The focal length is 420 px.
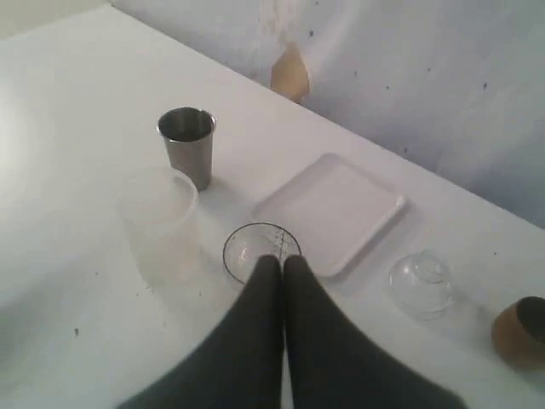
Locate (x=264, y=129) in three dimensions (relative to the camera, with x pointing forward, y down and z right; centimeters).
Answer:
(86.9, -11.5, -1.5)

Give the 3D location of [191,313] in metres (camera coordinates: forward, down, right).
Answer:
(0.568, 0.173, -0.108)

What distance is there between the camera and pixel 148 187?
0.549m

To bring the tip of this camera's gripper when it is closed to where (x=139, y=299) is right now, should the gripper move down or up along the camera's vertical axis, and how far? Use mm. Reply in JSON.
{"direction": "down", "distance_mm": 122}

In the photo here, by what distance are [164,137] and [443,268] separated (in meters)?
0.441

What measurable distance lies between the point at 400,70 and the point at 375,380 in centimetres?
81.2

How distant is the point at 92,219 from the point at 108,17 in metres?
0.756

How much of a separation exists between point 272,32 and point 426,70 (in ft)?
1.160

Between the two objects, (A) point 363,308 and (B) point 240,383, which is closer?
(B) point 240,383

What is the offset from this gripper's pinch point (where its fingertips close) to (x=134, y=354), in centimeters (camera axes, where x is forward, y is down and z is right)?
(40.4, 17.6, -17.2)

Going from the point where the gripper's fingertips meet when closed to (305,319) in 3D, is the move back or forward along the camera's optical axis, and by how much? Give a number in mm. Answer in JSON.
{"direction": "back", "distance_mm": 37}

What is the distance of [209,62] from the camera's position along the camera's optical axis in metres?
1.051

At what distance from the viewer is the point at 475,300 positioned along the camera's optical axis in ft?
2.041

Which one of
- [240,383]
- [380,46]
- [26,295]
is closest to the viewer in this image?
[240,383]

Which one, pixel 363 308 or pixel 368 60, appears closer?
pixel 363 308

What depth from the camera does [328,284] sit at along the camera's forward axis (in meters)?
0.618

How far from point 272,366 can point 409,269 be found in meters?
0.564

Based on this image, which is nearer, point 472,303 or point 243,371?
point 243,371

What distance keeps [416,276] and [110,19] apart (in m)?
1.063

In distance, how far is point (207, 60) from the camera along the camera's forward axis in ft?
3.469

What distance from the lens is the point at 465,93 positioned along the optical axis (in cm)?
74.8

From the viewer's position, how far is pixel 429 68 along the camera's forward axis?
76.4 centimetres

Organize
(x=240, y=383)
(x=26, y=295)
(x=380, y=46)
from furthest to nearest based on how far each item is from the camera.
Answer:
1. (x=380, y=46)
2. (x=26, y=295)
3. (x=240, y=383)

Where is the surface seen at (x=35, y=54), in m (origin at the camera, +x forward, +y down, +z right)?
(1.013, -0.312, -0.564)

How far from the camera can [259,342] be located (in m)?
0.076

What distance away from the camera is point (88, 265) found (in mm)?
609

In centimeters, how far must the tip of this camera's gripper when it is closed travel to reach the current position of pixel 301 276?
2.2
